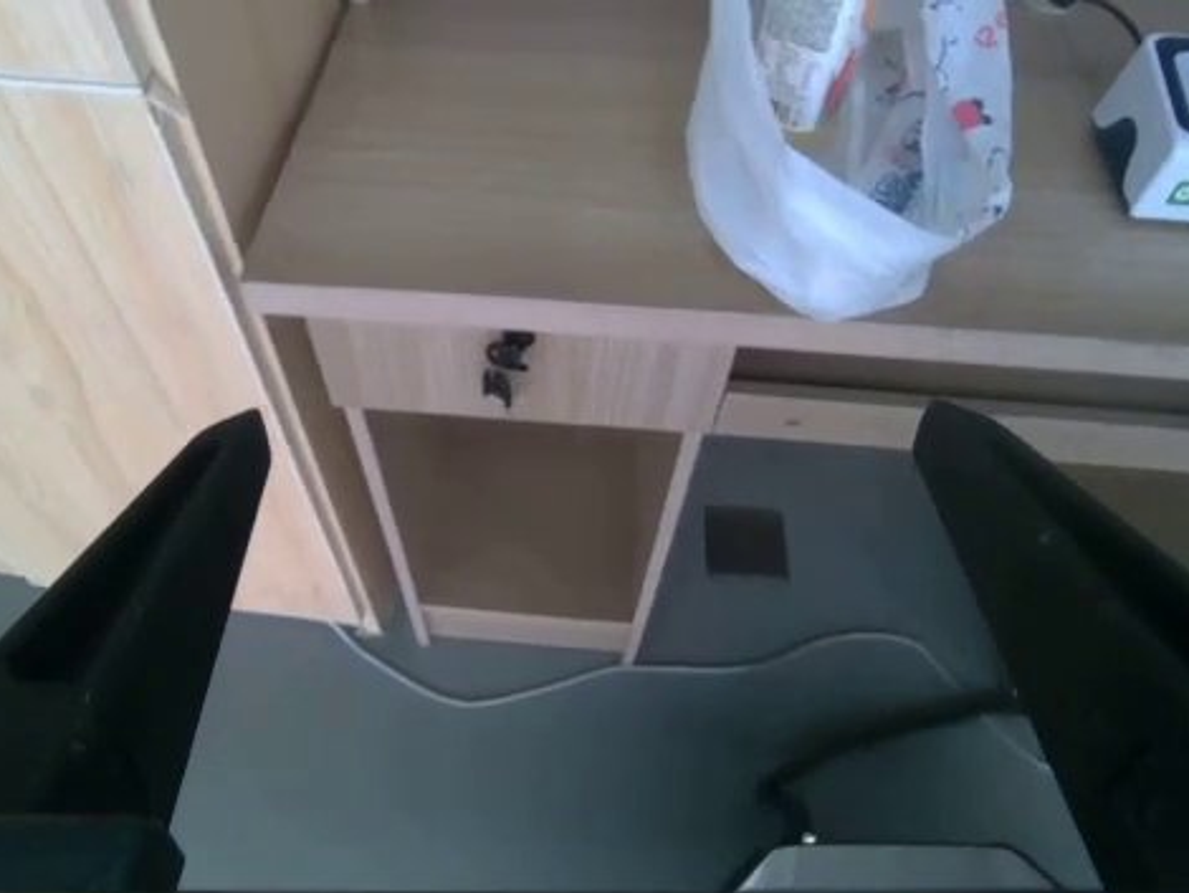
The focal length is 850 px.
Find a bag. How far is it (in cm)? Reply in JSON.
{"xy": [841, 239], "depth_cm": 45.1}
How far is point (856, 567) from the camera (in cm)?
122.1
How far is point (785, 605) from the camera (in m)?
1.19
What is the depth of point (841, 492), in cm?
129.0
